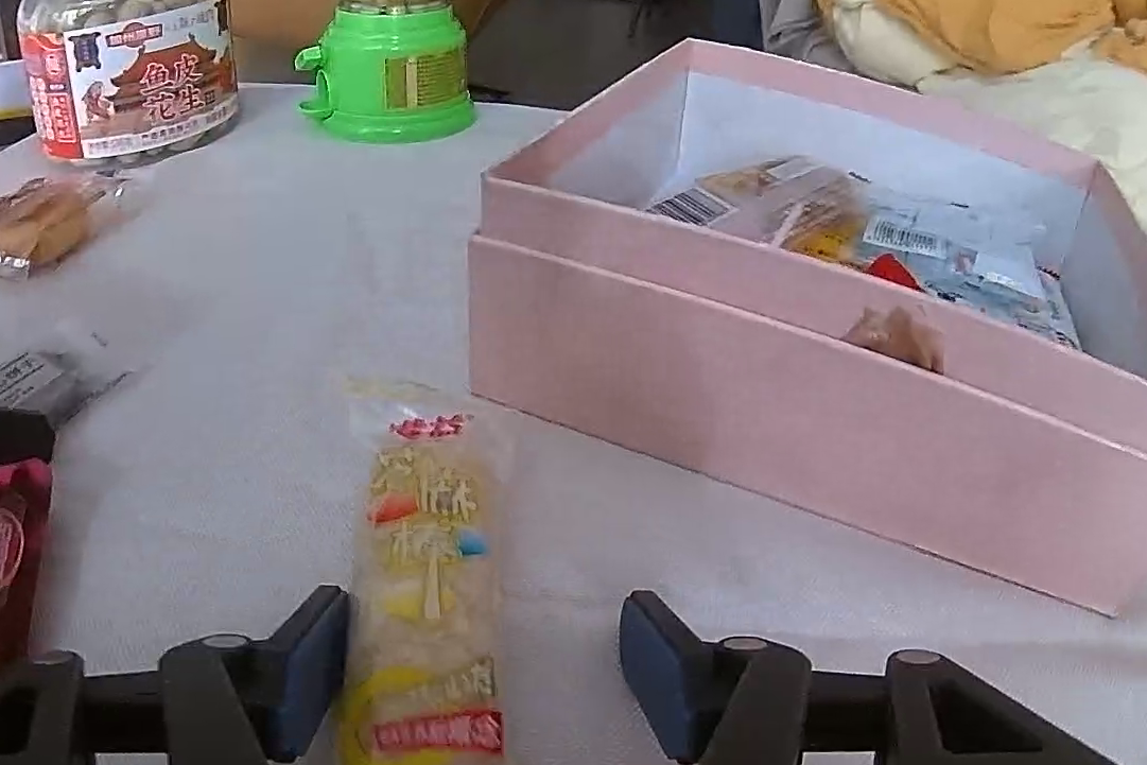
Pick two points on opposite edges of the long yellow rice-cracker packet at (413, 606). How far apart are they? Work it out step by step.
True size ≈ 2.5 cm
Endpoints: (355, 609), (500, 602)
Apparent size = √((500 - 355)² + (609 - 602)²) = 145 px
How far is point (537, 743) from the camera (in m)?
0.145
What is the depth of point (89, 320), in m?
0.256
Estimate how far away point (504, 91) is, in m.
2.106
